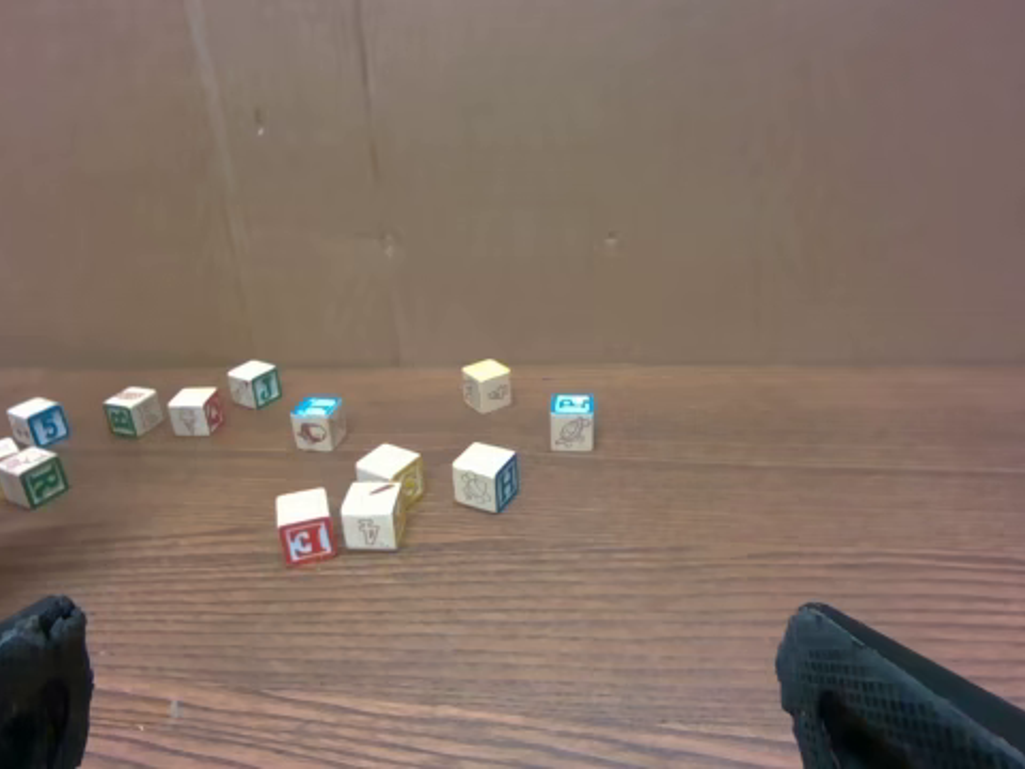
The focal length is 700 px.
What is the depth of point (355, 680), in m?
0.32
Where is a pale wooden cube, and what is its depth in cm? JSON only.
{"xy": [487, 462], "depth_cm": 43.3}
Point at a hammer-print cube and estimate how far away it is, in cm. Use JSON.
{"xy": [193, 406], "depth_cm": 54.7}
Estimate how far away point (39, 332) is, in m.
0.72
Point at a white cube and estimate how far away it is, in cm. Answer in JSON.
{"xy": [374, 513], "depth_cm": 39.5}
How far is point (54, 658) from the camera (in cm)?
8.5
